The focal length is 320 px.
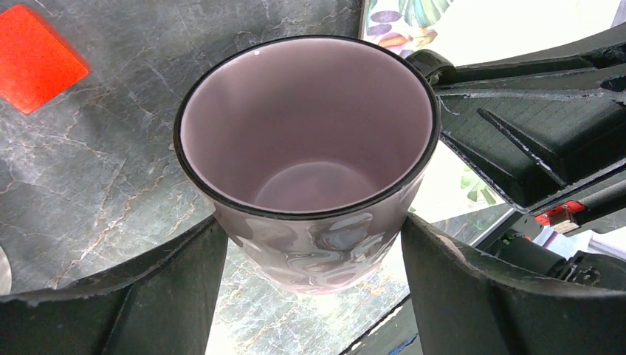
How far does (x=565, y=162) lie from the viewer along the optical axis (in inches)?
5.48

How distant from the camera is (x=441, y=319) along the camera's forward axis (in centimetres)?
10.0

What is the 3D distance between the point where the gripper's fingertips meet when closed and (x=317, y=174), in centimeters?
2.2

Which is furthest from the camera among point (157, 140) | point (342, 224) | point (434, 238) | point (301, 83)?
point (157, 140)

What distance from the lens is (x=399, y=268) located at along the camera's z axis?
0.987 feet

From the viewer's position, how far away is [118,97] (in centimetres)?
13.9

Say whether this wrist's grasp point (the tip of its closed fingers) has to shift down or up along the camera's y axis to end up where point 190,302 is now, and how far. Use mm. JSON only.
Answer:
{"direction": "down", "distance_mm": 21}

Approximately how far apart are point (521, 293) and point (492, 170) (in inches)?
4.26

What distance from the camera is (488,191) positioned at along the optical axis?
1.070ft

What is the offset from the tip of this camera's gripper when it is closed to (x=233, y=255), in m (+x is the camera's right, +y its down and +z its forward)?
(-0.051, 0.030, 0.050)

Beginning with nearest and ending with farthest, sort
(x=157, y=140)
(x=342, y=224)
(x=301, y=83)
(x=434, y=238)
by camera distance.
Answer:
(x=342, y=224)
(x=434, y=238)
(x=301, y=83)
(x=157, y=140)

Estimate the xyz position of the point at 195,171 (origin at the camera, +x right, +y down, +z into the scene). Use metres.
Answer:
(-0.036, -0.002, 0.092)

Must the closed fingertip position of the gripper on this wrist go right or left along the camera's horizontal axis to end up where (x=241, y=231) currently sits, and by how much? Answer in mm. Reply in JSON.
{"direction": "left", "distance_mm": 22}

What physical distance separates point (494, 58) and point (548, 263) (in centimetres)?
22.7

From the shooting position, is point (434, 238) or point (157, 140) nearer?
point (434, 238)

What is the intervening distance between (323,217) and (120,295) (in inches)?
1.91

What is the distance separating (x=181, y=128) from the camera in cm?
9.9

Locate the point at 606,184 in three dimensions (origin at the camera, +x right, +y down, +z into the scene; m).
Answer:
(0.115, 0.002, 0.126)

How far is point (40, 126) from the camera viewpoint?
0.129m

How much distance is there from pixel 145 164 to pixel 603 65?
20.4 centimetres

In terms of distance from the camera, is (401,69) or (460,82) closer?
(401,69)

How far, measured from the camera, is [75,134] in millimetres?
136

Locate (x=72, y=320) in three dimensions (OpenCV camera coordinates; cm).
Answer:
(-4.2, 2.4, 5.4)

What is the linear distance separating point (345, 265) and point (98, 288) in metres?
0.073

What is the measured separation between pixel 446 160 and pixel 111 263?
25.0cm

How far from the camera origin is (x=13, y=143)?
126mm

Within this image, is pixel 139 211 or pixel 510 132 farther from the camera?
pixel 139 211
